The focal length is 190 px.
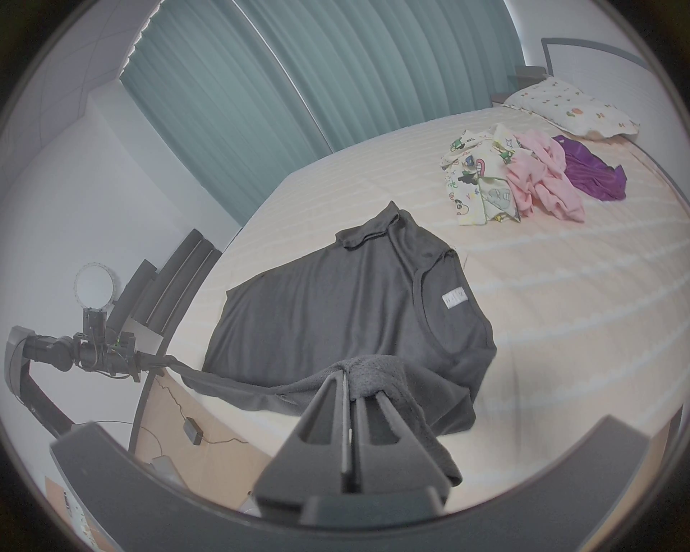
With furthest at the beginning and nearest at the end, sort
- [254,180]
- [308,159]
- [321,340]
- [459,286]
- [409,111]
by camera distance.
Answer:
1. [254,180]
2. [308,159]
3. [409,111]
4. [321,340]
5. [459,286]

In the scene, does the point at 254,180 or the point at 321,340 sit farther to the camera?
the point at 254,180

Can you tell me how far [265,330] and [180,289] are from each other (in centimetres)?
195.5

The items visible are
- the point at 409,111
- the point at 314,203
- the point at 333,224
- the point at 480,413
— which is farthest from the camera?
the point at 409,111

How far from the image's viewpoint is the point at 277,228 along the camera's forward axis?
0.67m

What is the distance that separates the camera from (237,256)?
0.71 metres

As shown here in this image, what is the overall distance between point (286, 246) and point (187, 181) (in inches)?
86.50

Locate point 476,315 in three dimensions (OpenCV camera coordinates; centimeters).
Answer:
(17.1, 5.0, 20.8)

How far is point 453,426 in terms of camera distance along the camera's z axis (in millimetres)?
134

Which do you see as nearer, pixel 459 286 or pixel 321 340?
pixel 459 286

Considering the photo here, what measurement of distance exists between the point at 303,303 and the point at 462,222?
34.0cm

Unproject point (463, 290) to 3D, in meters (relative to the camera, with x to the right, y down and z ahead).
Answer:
(0.165, 0.019, 0.233)

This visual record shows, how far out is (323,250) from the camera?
0.43 m

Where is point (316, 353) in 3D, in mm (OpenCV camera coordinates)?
(-44, 121, 277)

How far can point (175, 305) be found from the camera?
1471mm

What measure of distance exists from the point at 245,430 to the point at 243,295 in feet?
1.11

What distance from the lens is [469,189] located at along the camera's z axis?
295 millimetres

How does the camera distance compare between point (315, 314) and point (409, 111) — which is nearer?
point (315, 314)

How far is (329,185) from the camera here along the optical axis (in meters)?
0.72

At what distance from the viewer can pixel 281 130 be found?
133.0 cm

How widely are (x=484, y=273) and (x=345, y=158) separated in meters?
0.94

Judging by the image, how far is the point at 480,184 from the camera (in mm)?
281

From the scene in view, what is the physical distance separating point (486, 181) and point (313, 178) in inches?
33.86
